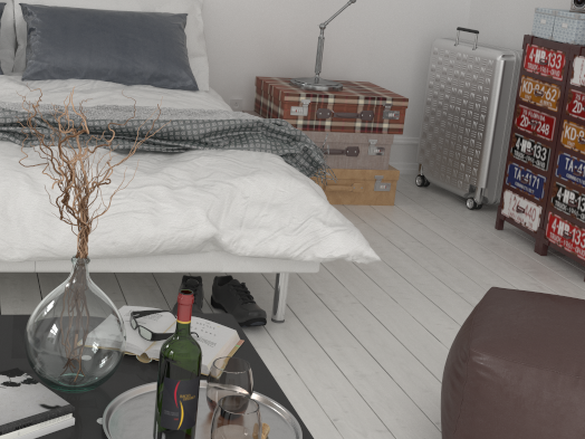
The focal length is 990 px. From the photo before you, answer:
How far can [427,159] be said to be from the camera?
5485 mm

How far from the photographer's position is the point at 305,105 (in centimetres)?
480

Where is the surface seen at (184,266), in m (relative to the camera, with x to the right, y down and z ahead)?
(-0.34, 0.15, 3.16)

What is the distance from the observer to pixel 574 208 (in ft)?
14.1

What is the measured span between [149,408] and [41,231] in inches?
40.5

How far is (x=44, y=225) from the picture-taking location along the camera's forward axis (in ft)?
9.52

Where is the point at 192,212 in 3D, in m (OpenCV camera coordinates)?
(-0.31, -0.02, 3.03)

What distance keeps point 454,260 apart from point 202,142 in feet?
4.54

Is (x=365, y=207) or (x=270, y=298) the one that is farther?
(x=365, y=207)

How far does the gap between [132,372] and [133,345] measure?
0.25ft

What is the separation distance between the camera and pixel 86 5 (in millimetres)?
4705

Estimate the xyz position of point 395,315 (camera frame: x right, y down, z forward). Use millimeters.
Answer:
(362, 338, 3611)

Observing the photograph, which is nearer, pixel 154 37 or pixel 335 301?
pixel 335 301

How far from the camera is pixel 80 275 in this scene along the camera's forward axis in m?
2.01

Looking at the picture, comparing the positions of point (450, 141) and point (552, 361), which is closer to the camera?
point (552, 361)

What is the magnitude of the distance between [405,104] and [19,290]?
7.61 ft

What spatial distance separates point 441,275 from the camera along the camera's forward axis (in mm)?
4111

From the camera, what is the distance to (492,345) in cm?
244

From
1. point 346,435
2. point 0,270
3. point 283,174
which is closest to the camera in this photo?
point 346,435

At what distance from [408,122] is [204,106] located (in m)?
1.87

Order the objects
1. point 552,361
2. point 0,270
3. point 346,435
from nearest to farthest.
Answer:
point 552,361
point 346,435
point 0,270

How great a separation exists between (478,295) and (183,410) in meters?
2.25

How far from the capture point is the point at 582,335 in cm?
247
